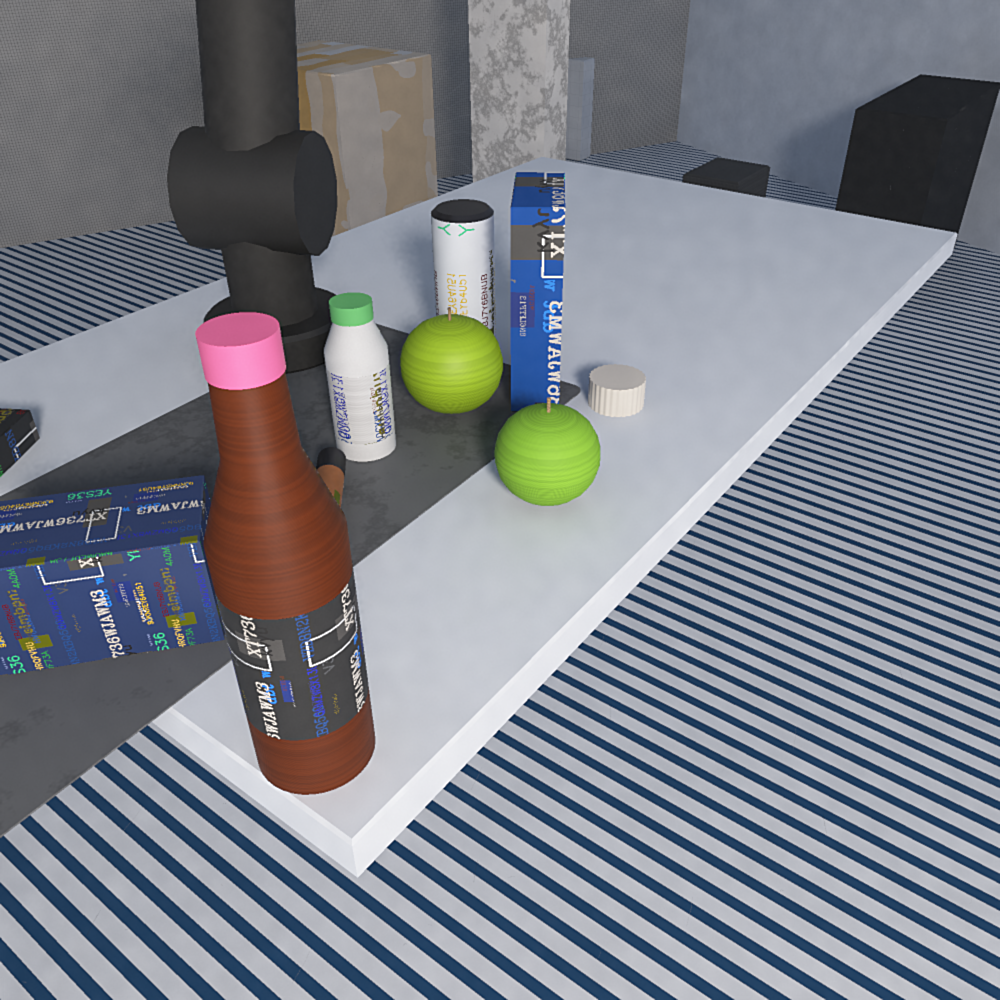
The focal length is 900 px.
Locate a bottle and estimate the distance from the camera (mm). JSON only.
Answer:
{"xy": [359, 380], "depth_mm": 644}

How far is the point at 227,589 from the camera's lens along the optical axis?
1.215ft

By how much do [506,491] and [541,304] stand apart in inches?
5.90

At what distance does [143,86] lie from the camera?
112.15 inches

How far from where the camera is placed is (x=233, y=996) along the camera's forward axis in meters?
0.97

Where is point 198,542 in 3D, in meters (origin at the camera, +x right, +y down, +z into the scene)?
(-0.162, 0.023, 0.484)

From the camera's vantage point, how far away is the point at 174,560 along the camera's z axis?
0.49 m

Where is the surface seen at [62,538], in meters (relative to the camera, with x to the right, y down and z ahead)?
(-0.236, 0.021, 0.487)

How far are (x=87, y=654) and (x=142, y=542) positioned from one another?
0.264ft

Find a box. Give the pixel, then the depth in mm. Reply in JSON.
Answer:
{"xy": [536, 286], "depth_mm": 679}

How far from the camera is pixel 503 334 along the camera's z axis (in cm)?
86.8

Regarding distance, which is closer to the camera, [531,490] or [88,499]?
[88,499]

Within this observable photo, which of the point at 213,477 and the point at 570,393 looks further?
the point at 570,393

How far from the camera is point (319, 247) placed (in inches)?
30.60

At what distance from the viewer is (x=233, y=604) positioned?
37.4cm

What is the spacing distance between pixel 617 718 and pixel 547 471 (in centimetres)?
76.9

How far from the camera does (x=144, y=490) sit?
523 mm

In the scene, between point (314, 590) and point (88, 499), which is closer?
point (314, 590)

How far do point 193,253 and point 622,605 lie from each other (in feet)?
6.63
